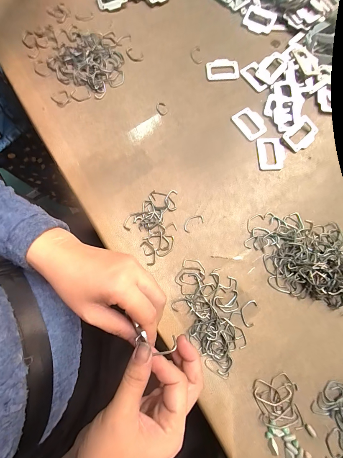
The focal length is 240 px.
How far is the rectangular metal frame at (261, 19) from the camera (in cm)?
40.5
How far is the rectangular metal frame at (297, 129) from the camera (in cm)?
35.3
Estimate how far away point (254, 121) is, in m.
0.362
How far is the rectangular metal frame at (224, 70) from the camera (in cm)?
38.4
